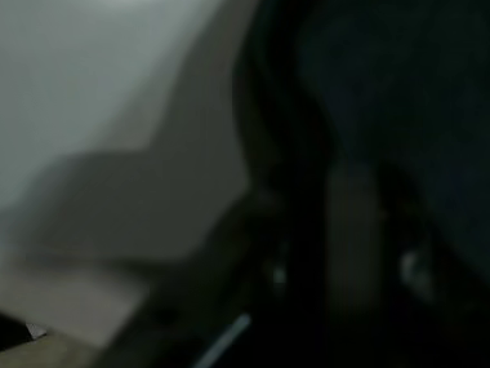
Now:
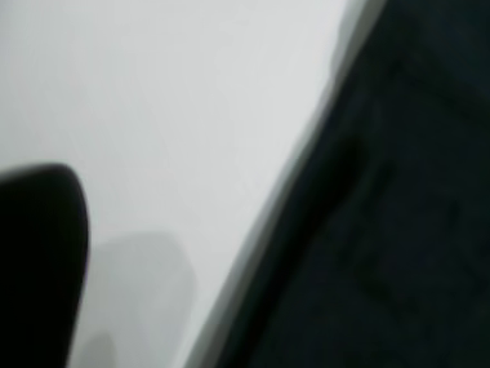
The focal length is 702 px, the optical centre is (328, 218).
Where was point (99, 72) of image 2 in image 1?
out of view
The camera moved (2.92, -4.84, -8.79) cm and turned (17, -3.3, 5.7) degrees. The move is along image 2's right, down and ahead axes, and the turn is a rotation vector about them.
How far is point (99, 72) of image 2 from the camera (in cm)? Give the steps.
Same point in image 1: out of view, so can't triangulate
Depth ≈ 21.5 cm
